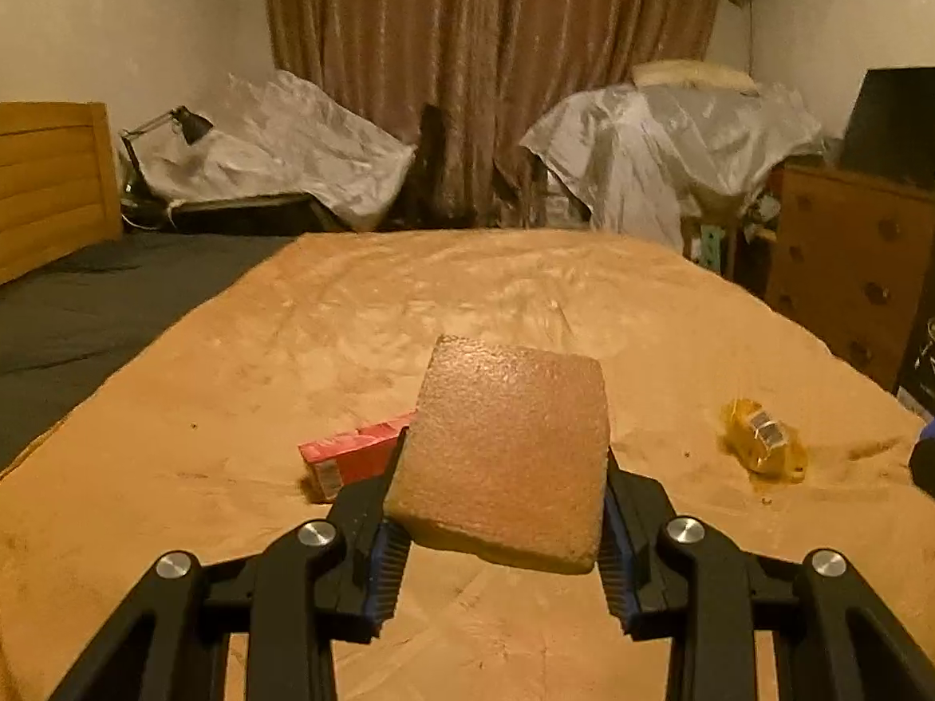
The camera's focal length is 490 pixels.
To pick up the tan rectangular sponge at [500, 470], how wide is it across (inches)? Leave out the unit.
Answer:
1.6
Which of these is closer to the viewer: the tan rectangular sponge at [500, 470] or the wooden dresser at [873, 258]?
Answer:
tan rectangular sponge
